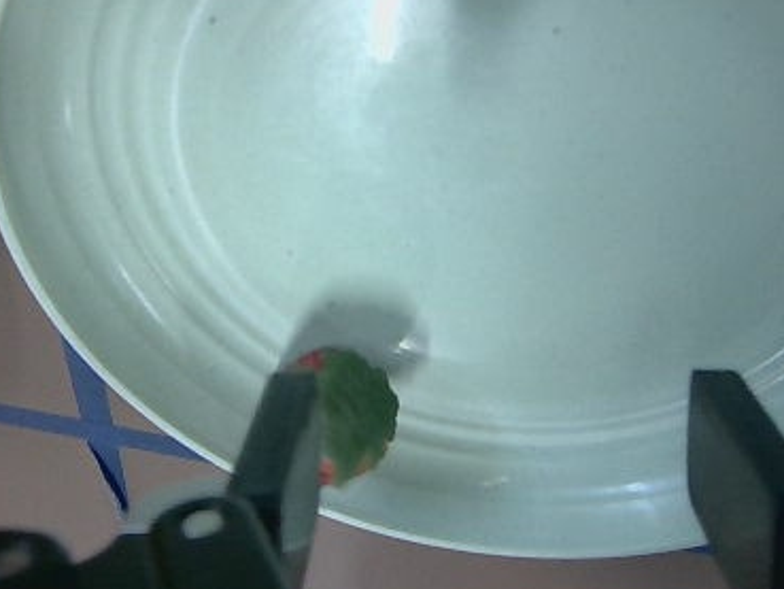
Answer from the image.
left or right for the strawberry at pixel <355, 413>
left
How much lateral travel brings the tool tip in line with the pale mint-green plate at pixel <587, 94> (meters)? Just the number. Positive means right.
0.016
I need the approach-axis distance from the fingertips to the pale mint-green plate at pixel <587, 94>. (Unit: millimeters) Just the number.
37
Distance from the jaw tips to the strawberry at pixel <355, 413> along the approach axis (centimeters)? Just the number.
5.8
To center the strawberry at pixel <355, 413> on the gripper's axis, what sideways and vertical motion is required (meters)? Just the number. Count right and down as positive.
-0.030, 0.027
